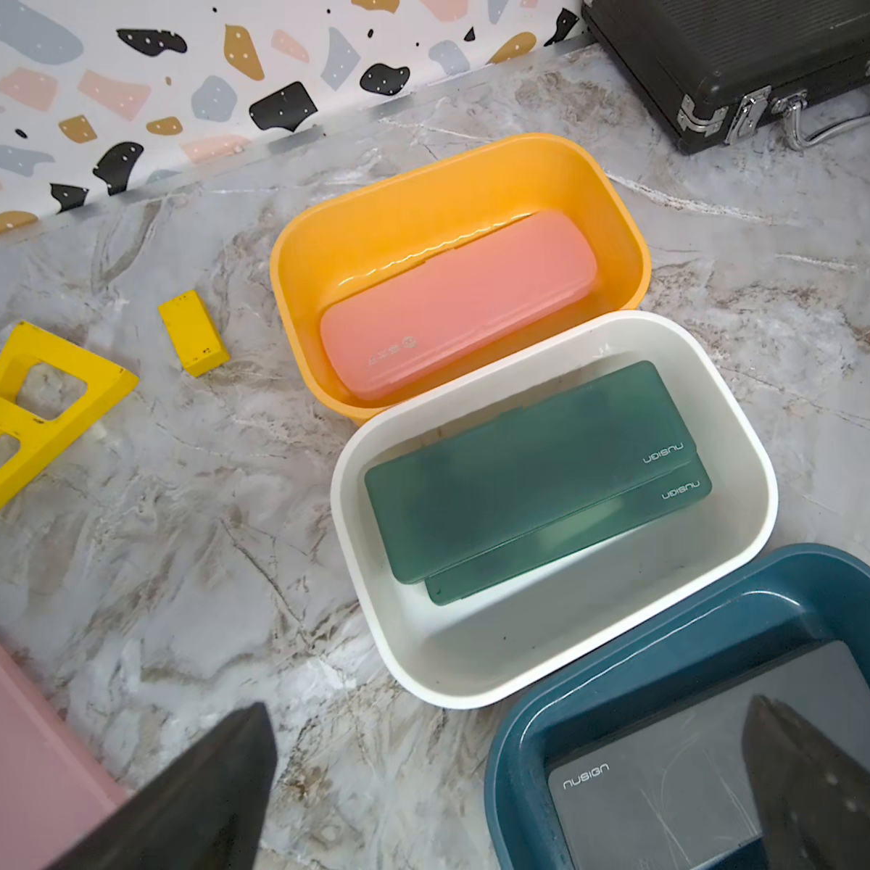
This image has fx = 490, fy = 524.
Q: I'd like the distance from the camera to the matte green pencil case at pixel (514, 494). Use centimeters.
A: 29.0
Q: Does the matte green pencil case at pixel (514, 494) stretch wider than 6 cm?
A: Yes
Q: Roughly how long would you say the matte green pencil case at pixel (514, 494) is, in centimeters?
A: 19.3
